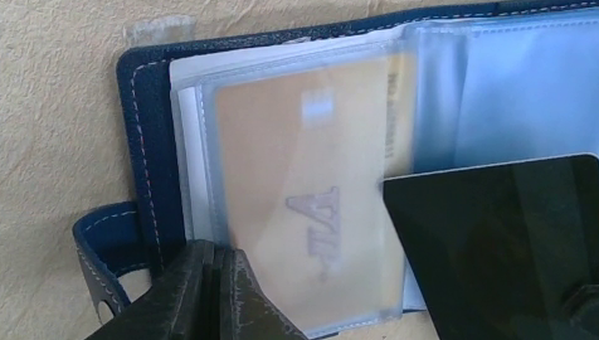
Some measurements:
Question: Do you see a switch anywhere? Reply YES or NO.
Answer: NO.

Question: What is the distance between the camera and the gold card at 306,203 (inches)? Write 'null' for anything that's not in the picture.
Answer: Roughly 6 in.

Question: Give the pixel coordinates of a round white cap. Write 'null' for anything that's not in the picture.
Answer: null

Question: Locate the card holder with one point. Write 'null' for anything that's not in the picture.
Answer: 520,82

